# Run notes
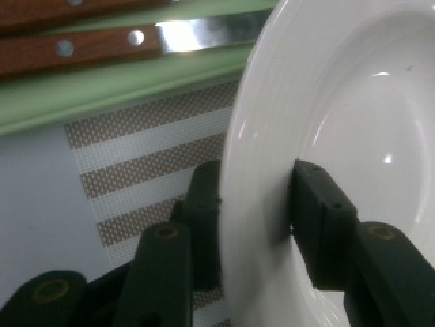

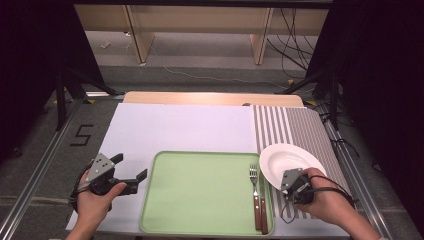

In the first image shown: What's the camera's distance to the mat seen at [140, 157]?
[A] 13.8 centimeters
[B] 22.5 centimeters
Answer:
A
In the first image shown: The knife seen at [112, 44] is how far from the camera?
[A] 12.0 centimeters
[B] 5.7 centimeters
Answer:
A
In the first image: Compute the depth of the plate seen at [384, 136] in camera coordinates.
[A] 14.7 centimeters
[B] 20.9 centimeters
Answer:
A
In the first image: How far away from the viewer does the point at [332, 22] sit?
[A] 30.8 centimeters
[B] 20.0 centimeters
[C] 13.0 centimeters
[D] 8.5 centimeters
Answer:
D
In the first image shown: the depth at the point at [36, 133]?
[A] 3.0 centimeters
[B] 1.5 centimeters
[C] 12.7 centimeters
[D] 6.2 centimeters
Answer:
C
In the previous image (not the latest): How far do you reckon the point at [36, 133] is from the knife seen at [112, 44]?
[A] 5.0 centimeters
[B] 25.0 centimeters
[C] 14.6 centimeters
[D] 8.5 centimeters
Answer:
A
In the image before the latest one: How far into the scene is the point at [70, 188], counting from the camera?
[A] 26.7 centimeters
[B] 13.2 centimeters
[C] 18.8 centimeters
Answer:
B
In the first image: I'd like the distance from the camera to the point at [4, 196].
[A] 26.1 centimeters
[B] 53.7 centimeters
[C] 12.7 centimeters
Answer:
C
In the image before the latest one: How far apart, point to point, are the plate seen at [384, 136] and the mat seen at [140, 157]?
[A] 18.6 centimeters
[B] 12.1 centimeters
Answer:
B
